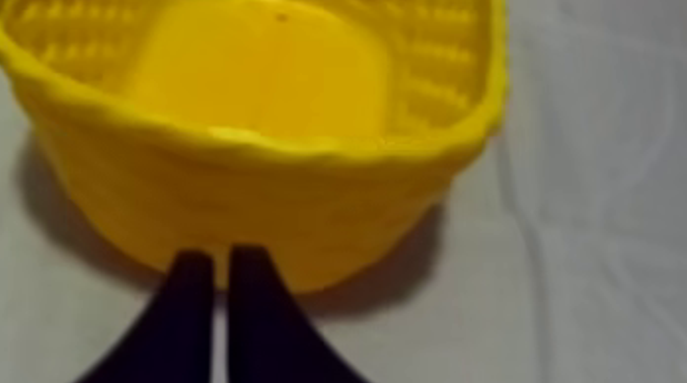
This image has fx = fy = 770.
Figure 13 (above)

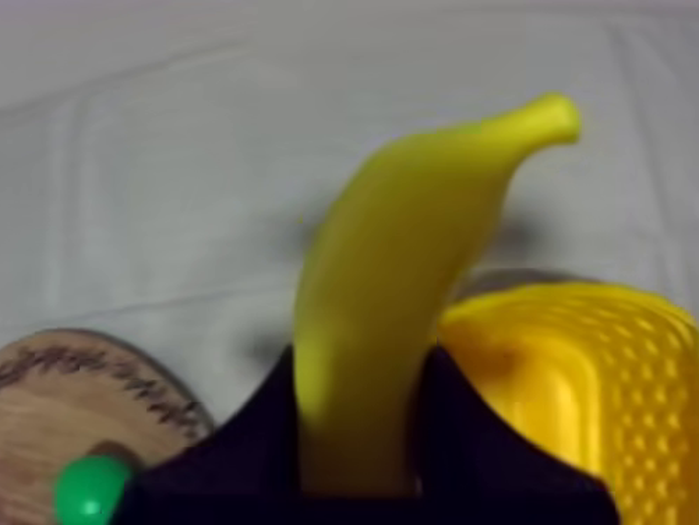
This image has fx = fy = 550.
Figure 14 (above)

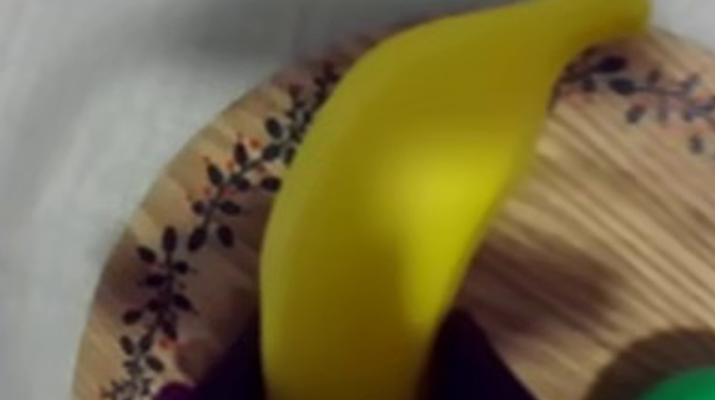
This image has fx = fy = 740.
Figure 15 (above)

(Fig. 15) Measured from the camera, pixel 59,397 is 250 mm away.
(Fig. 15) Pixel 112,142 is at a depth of 247 mm.
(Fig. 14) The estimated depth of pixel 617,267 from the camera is 342 mm.
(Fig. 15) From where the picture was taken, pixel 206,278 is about 237 mm away.
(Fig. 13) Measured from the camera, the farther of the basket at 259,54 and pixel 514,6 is pixel 514,6.
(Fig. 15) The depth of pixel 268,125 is 231 mm.
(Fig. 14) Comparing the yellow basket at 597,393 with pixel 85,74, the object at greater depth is pixel 85,74.
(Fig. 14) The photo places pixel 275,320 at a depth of 363 mm.
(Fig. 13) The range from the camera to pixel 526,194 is 371 mm.
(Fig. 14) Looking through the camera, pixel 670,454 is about 254 mm away.
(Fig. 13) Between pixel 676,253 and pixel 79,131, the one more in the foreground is pixel 79,131.
